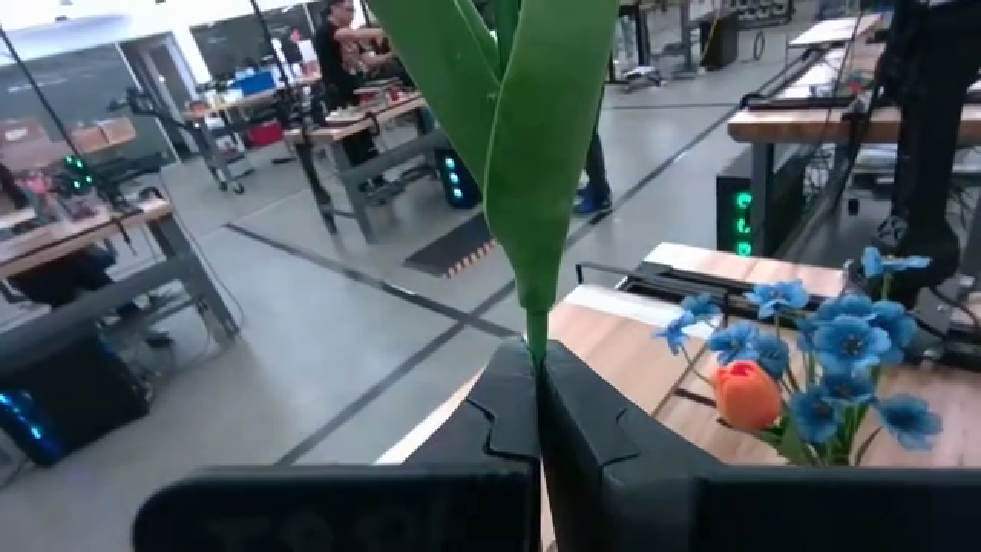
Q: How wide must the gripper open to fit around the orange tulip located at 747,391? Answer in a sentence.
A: For the orange tulip located at 747,391, the width is 3.5cm.
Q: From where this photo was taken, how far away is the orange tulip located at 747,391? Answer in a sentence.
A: Looking through the camera, the orange tulip located at 747,391 is about 28.0cm away.
